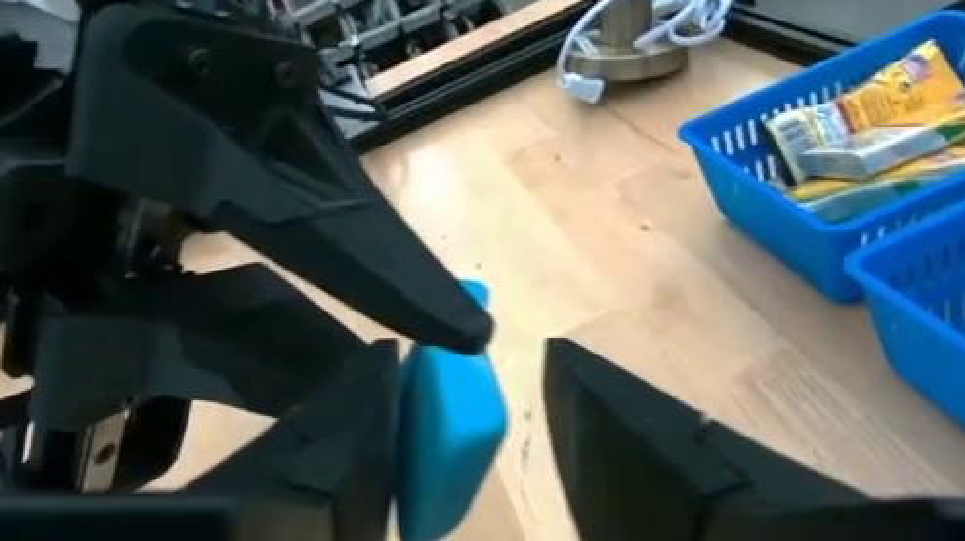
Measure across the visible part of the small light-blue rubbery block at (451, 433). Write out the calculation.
Actual size: about 2.6 cm
Edge pixels: (445, 536), (457, 355)
Size in pixels = sqrt((457 - 445)^2 + (536 - 355)^2) = 181 px
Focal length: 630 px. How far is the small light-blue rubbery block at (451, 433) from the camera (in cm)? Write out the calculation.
Distance from the camera = focal length * actual size / size in pixels = 630 * 2.6 / 181 = 9.0 cm
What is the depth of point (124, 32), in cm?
9.9
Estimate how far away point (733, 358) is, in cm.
27.8
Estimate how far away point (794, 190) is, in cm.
30.3
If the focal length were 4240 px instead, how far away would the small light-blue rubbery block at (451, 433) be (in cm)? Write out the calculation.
Distance from the camera = focal length * actual size / size in pixels = 4240 * 2.6 / 181 = 60.9 cm
